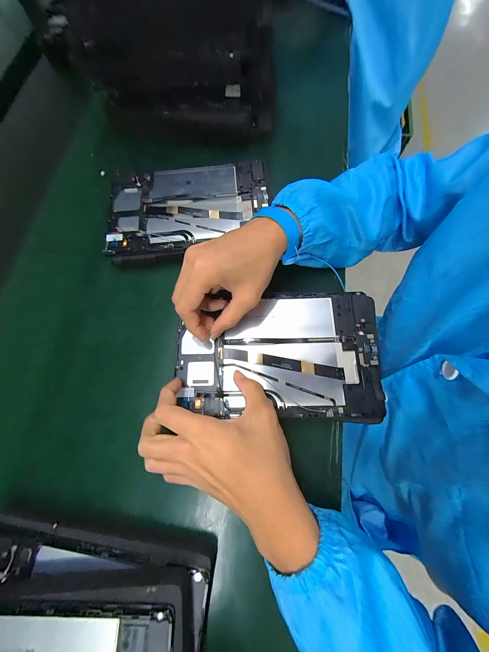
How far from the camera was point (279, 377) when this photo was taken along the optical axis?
276 millimetres

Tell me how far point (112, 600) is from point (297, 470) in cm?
20.3

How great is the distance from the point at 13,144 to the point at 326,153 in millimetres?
942

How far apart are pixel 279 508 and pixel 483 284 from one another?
0.27 m

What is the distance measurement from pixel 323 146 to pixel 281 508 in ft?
3.59

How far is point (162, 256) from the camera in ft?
1.10

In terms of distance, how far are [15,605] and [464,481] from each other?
400 mm

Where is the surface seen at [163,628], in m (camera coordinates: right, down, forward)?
(-0.066, 0.248, 0.192)

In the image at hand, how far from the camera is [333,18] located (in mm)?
528

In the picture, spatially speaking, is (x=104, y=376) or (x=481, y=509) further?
(x=104, y=376)

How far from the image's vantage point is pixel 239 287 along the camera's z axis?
0.801ft

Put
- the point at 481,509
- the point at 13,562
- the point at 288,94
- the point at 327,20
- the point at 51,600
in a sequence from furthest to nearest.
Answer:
the point at 288,94, the point at 327,20, the point at 13,562, the point at 51,600, the point at 481,509

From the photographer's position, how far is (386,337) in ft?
1.08

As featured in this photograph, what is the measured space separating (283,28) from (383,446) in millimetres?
825

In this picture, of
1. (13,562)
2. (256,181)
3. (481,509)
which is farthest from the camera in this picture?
(256,181)

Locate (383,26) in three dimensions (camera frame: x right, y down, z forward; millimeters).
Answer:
(292, -631, 492)

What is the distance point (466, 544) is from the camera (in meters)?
0.18

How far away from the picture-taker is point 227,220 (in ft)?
1.12

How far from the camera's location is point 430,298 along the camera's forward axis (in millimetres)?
265

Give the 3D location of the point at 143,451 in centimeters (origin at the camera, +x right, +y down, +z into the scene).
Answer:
(-9.6, 12.0, 22.3)

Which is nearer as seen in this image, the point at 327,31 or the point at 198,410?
the point at 198,410

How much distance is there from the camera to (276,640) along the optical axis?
0.898 feet

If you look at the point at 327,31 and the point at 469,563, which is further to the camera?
the point at 327,31
